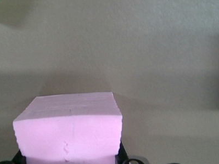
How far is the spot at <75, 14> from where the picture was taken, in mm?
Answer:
The spot at <75, 14> sits about 168 millimeters away.
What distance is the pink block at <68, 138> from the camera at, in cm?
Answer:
12.4 centimeters.
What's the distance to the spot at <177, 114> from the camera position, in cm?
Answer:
18.8 centimeters or so.
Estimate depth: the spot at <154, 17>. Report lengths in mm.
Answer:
I'd estimate 173 millimeters.
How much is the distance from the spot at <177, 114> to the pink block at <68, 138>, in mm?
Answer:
~103 millimeters
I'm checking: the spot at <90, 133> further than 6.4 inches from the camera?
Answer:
No.
